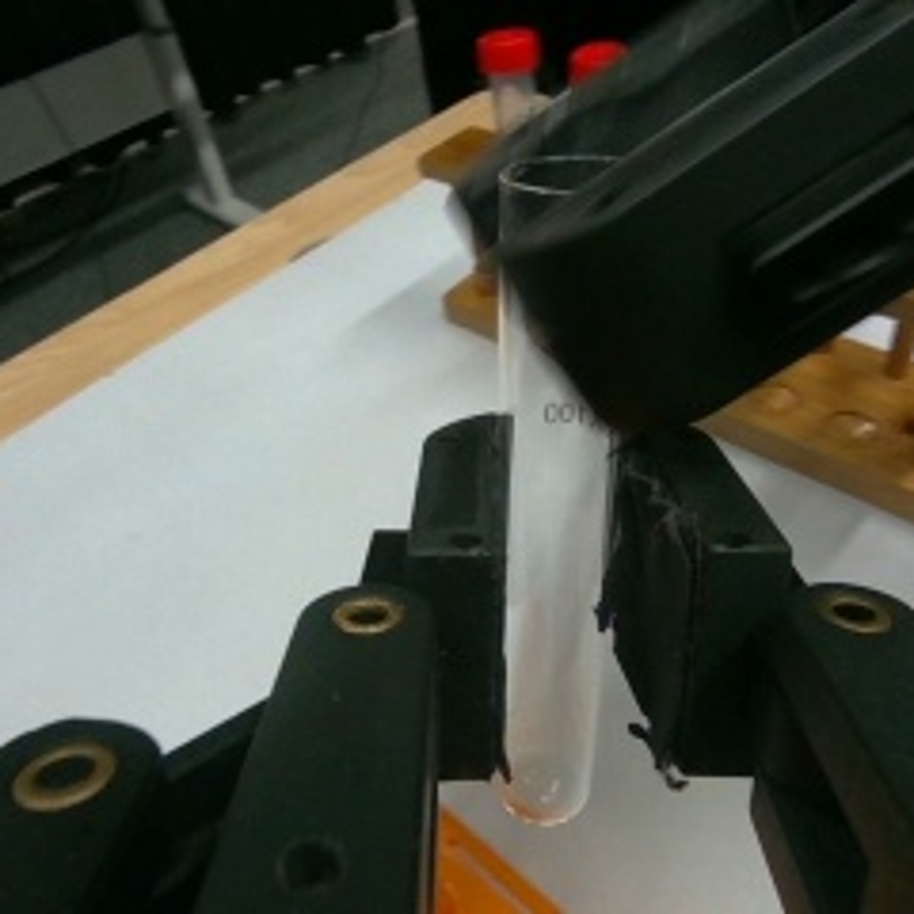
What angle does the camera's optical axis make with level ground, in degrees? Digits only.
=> 44
